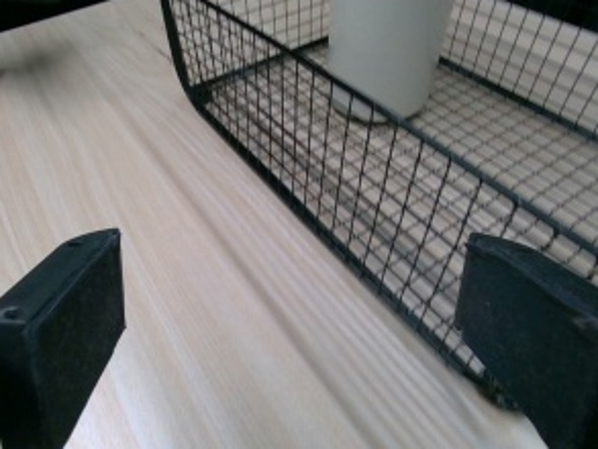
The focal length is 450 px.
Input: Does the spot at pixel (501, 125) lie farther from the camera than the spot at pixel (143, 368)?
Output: yes
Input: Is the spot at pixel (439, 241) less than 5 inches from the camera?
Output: no
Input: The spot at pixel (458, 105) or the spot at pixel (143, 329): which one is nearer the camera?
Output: spot at pixel (143, 329)
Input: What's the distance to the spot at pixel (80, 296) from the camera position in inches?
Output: 2.9
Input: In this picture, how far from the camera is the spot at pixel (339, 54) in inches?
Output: 12.2
